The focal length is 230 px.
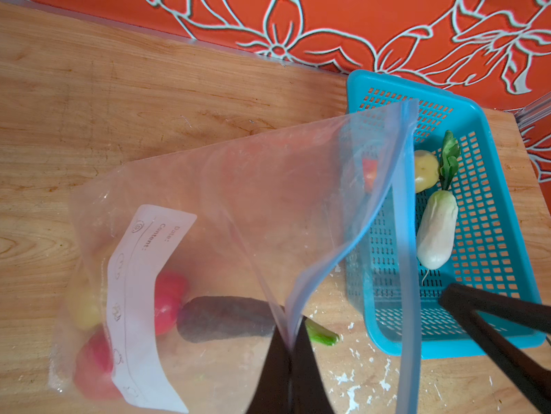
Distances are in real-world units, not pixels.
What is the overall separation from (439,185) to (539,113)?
17.79 inches

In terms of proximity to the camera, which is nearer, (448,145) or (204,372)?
(204,372)

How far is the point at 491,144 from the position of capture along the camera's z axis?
0.358 metres

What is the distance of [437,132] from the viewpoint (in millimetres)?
423

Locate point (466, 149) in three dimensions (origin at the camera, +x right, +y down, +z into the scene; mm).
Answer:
(338, -95, 389)

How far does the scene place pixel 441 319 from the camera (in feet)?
1.030

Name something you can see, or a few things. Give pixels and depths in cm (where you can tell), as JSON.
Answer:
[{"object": "white radish", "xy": [437, 229], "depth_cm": 36.3}, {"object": "teal basket", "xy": [508, 326]}, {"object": "zip-top bag", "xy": [238, 179]}]

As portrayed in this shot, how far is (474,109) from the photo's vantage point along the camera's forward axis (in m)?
0.375

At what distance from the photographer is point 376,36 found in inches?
16.63

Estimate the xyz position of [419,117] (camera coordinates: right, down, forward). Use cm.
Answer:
(26.0, -15.1, 39.9)

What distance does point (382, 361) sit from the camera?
334 millimetres

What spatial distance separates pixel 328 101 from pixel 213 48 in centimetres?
23.4

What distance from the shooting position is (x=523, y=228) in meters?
0.466

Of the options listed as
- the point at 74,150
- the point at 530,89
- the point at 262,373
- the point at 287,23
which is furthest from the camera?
the point at 530,89

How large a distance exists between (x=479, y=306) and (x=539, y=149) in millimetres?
775

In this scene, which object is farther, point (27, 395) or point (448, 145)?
point (448, 145)

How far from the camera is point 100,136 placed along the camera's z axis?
339 mm

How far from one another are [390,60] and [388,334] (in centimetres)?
48.6
